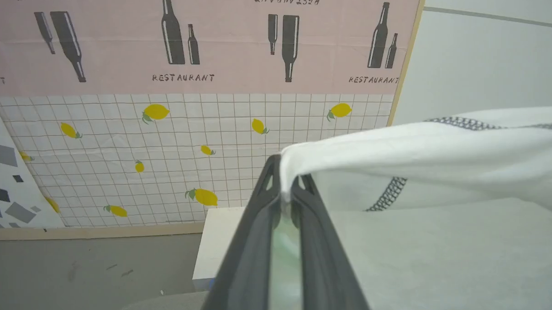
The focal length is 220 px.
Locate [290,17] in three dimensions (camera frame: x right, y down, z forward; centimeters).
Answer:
(4.0, -37.6, 59.1)

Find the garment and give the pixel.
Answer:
(444, 150)

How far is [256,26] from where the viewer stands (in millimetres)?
593

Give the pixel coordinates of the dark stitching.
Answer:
[389,195]

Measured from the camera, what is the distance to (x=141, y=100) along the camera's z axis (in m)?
0.654

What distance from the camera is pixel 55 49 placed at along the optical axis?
556 mm

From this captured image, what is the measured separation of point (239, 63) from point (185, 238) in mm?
745

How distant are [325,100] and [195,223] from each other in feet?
2.330

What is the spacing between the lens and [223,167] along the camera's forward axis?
0.810 m

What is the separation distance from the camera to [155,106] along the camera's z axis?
669mm

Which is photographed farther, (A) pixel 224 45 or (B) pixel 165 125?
(B) pixel 165 125

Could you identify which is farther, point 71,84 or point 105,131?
point 105,131

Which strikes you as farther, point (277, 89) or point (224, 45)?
point (277, 89)

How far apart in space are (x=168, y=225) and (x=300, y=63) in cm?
80.8

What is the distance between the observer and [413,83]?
0.775 metres

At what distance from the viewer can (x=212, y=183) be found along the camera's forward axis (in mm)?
838

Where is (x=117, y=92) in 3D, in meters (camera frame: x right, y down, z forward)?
(-0.457, -0.180, 0.634)

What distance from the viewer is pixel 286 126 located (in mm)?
753

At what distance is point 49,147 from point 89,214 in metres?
0.296
